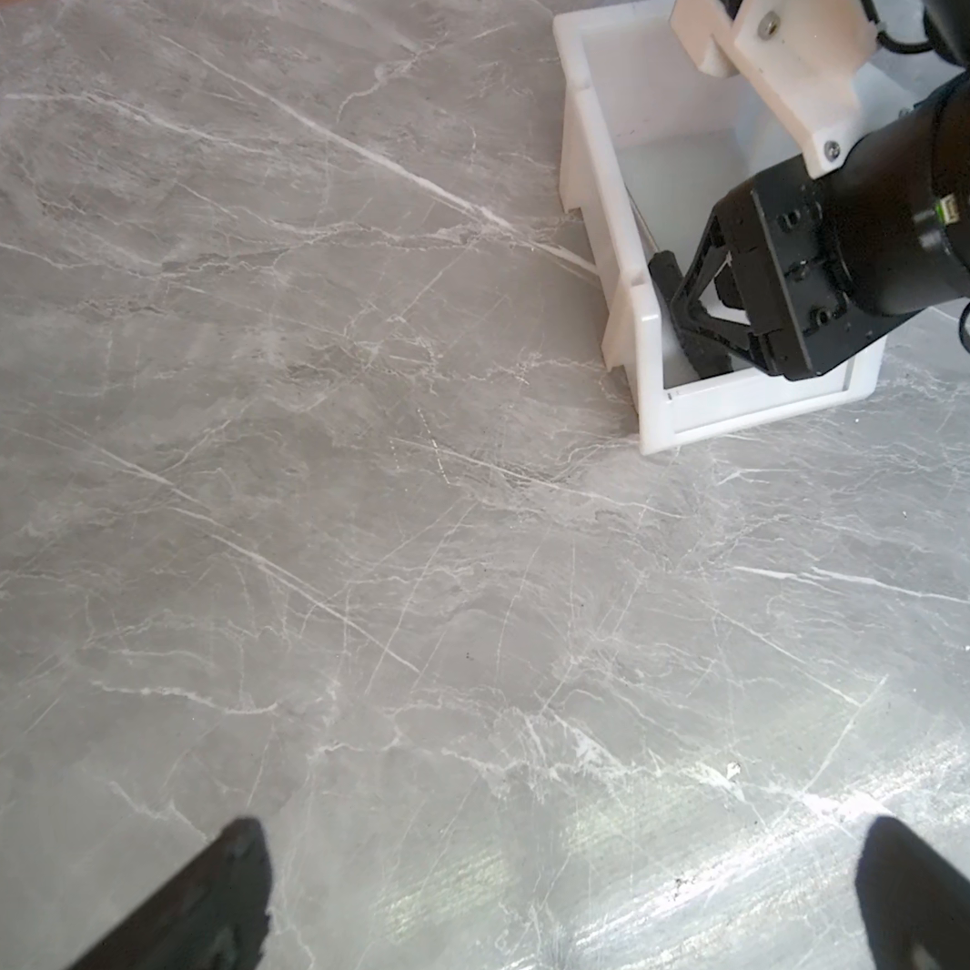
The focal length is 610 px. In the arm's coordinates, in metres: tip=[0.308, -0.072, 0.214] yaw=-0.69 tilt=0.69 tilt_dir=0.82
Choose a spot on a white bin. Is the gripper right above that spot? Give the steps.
White bin: at (672, 131)
Where the gripper would land: (546, 724)
Gap right in the image ~ 0.069 m
Gap up in the image ~ 0.295 m
Image right, in the arm's axes = (cos(yaw), sin(yaw)) = (cos(-0.69), sin(-0.69)) = (0.771, -0.637)
Image up, in the arm's axes = (-sin(yaw), cos(yaw)) = (0.637, 0.771)
Move = gap right * image right + gap up * image up = 0.069 * (0.771, -0.637) + 0.295 * (0.637, 0.771) = (0.241, 0.183) m
New position = tip + move = (0.308, -0.072) + (0.241, 0.183) = (0.549, 0.111) m
Distance to move = sqrt(0.241**2 + 0.183**2) = 0.303 m
Lined up (within 0.02 m)? 0.303 >= 0.02, so no
